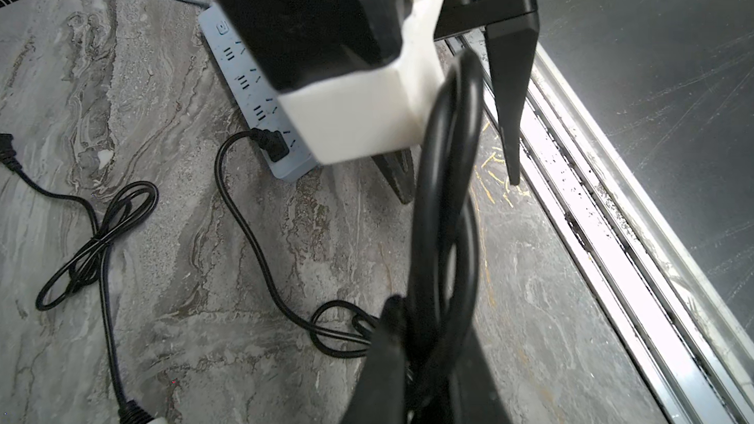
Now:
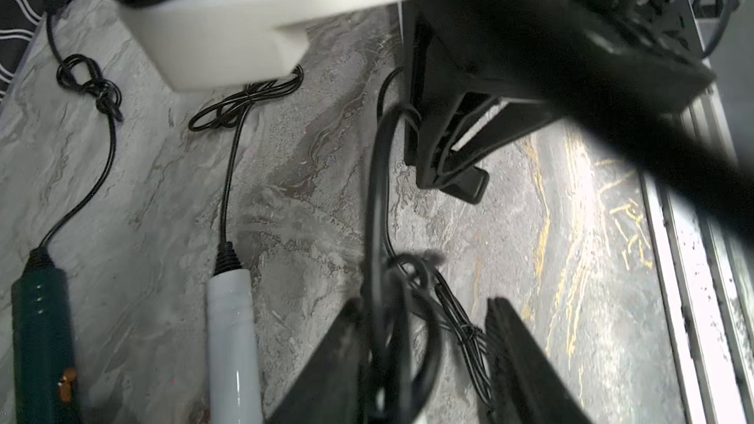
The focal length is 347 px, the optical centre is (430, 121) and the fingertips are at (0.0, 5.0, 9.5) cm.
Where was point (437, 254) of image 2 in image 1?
[349, 288]
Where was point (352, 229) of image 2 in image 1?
[260, 312]
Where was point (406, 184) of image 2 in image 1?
[297, 240]
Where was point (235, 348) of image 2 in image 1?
out of view
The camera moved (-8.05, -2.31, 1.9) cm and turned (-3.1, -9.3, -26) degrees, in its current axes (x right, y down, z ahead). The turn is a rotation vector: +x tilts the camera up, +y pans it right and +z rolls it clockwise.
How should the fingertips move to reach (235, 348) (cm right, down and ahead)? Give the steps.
Same point in image 1: out of view, so can't triangulate
Depth ~ 27.4 cm
Right of the camera ~ -15.4 cm
Down from the camera ~ 16.9 cm
From the fingertips = (right, down, depth) - fingertips = (-15.4, 16.9, 27.4) - (0.0, 5.0, 9.5) = (-15.4, 11.9, 17.9) cm
Between the fingers? no
